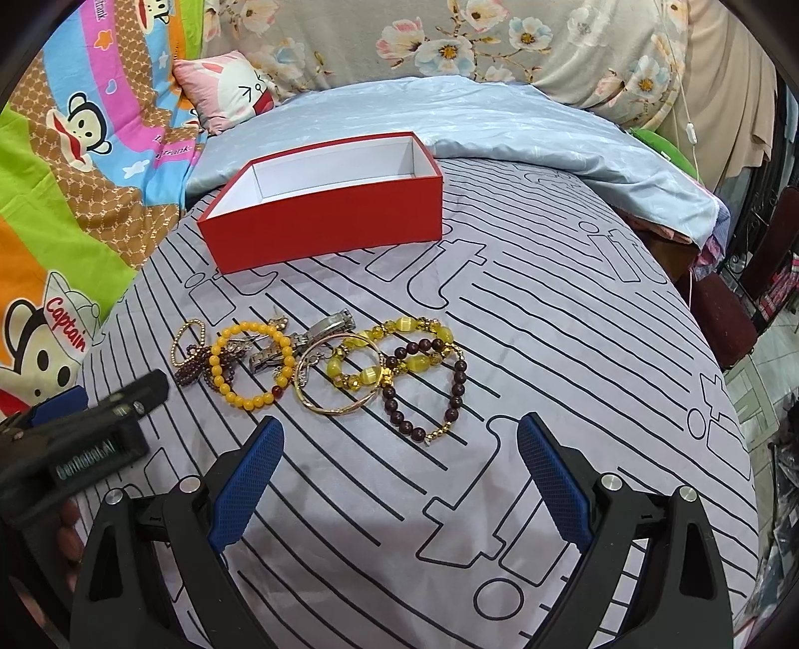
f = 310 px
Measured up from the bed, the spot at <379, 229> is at 2 centimeters.
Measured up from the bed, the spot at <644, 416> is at 0 centimeters.
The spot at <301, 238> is 2 centimeters above the bed.
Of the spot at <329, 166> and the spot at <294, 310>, the spot at <329, 166> is higher.
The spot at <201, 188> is 2 centimeters above the bed.
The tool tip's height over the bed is 4 centimeters.
